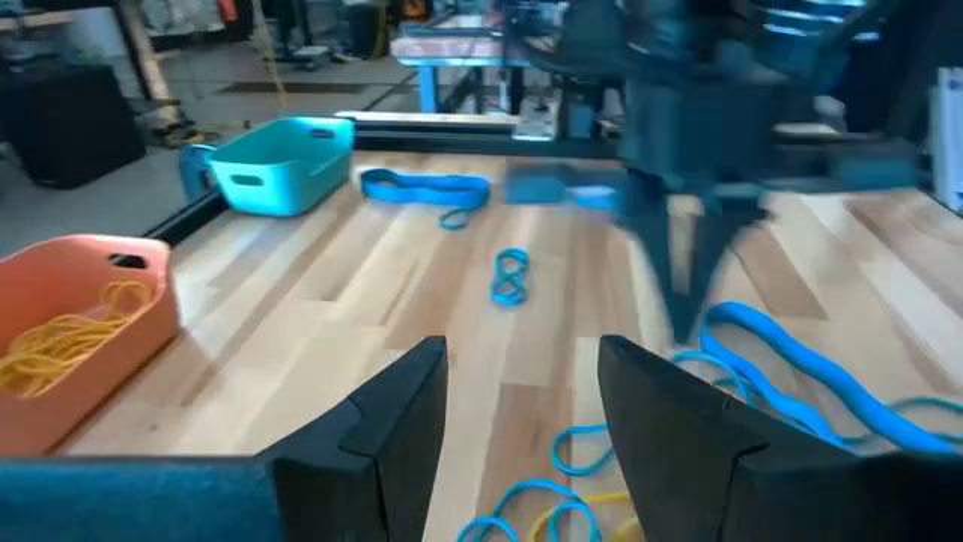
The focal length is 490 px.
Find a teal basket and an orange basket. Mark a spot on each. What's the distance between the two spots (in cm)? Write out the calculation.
Teal basket: pixel (298, 166), depth ≈ 46.0 cm
Orange basket: pixel (54, 277), depth ≈ 33.4 cm
Offset across the image ≈ 16.1 cm
Depth offset = 46.0 − 33.4 = 12.6 cm
Straight-line distance = √(offset across the image² + depth offset²) = √(16.1² + 12.6²) = 20.4 cm
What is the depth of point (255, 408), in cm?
28.1
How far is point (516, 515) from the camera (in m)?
0.22
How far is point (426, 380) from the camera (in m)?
0.08
